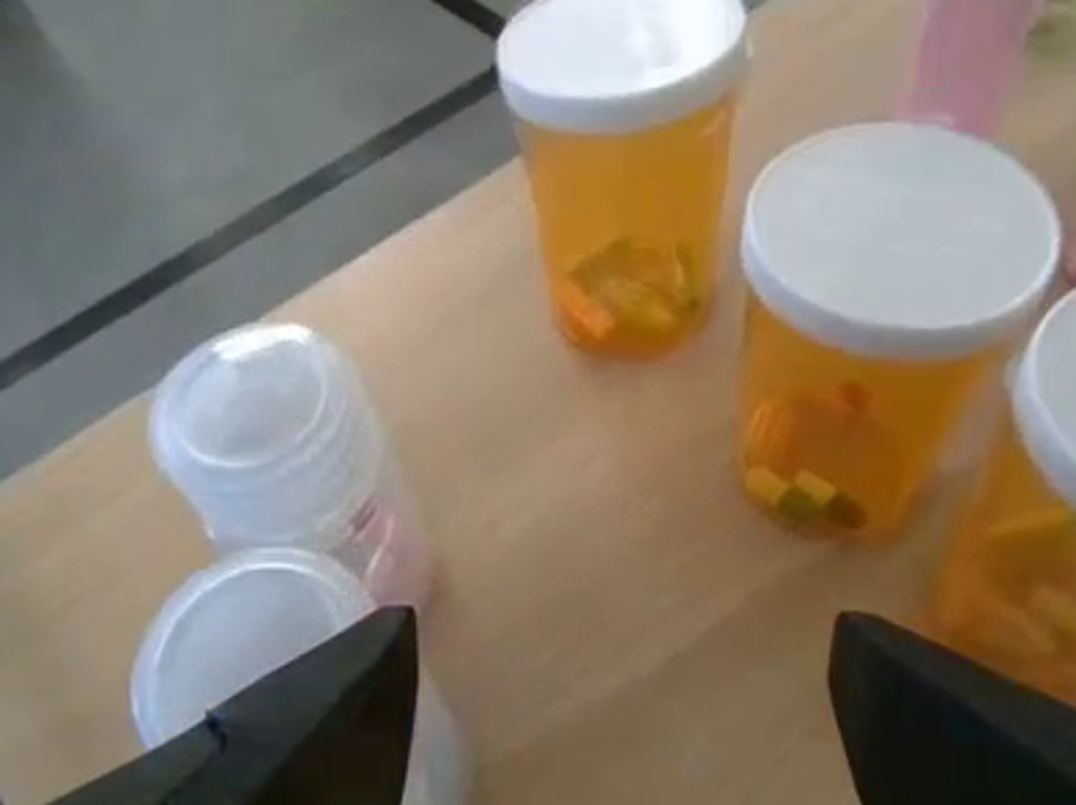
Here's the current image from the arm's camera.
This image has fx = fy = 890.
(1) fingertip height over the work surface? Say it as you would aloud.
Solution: two inches
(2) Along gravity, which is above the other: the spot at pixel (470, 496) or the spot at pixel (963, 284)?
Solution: the spot at pixel (963, 284)
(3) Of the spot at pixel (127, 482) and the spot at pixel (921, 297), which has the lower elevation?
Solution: the spot at pixel (127, 482)
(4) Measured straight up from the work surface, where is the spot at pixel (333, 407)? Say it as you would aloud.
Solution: two inches
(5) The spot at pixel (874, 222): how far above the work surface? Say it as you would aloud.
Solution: three inches
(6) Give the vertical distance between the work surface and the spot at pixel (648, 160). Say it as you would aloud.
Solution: two inches
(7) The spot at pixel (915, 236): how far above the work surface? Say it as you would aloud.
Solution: three inches
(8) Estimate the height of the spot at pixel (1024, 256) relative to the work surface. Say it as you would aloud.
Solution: three inches
